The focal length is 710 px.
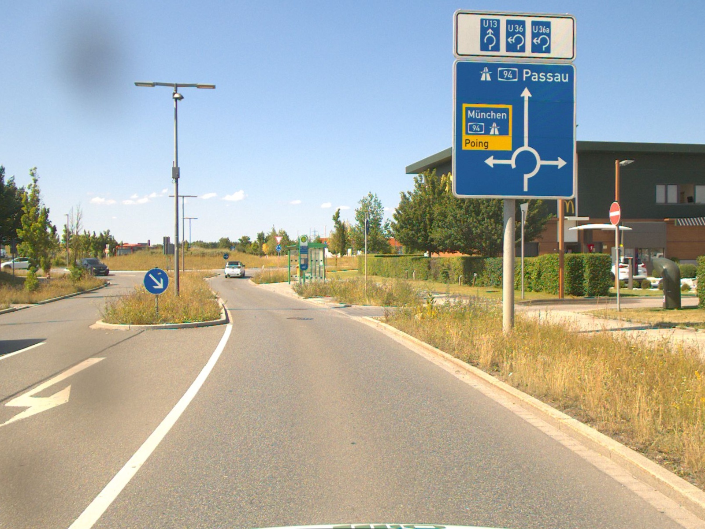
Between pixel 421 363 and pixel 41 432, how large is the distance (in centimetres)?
617

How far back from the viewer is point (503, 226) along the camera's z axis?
33895mm

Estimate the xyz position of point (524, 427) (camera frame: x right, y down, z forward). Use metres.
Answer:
(1.66, 1.50, 6.88)

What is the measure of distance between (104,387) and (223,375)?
1627mm

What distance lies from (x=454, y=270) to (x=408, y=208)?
6.61 m

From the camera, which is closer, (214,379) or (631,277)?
(214,379)

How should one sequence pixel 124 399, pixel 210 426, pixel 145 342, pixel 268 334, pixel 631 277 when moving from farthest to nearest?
1. pixel 631 277
2. pixel 268 334
3. pixel 145 342
4. pixel 124 399
5. pixel 210 426

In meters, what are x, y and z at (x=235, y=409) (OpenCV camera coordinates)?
(-1.24, 1.47, 7.59)

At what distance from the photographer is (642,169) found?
54.1 m

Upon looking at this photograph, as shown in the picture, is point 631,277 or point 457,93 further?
point 631,277

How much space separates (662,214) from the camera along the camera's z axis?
54.6m

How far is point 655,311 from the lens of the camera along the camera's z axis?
18.8 meters

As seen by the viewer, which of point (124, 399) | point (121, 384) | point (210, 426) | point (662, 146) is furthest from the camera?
point (662, 146)

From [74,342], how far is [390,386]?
756cm

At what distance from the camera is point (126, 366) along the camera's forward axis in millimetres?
10612

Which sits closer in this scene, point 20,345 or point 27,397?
point 27,397

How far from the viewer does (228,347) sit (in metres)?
12.9

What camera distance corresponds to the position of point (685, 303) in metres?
22.7

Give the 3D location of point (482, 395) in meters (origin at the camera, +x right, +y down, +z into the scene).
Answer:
(1.55, 1.49, 8.46)

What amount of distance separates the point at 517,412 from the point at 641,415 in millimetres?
1579

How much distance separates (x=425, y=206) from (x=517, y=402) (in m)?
36.7

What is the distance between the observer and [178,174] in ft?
75.8

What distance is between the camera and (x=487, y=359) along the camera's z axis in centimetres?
1007
